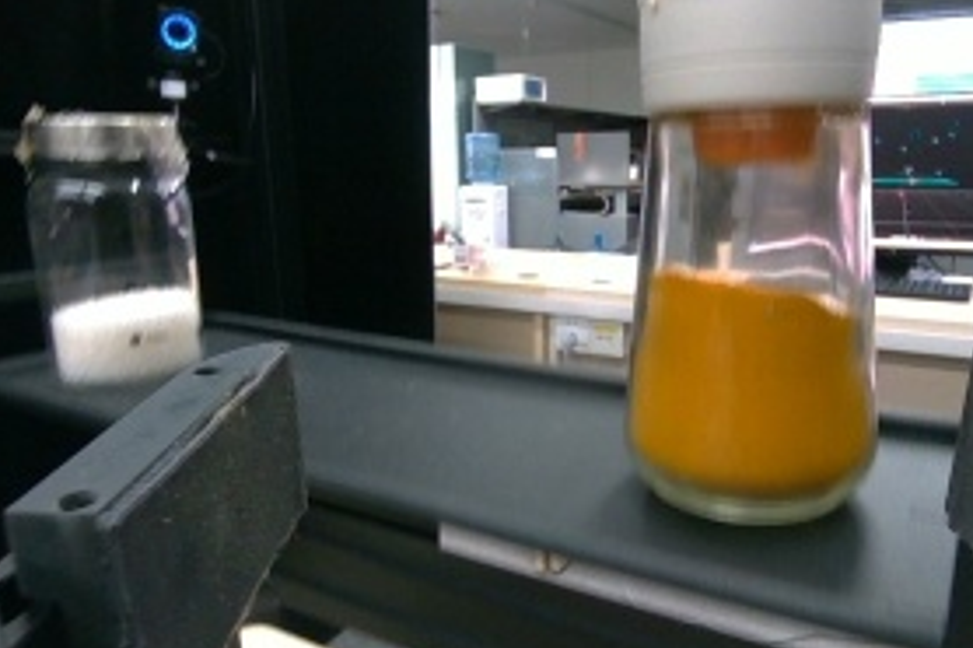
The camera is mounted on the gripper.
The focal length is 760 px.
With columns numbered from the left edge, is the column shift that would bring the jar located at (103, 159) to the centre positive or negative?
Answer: positive
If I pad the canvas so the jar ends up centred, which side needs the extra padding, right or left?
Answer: left
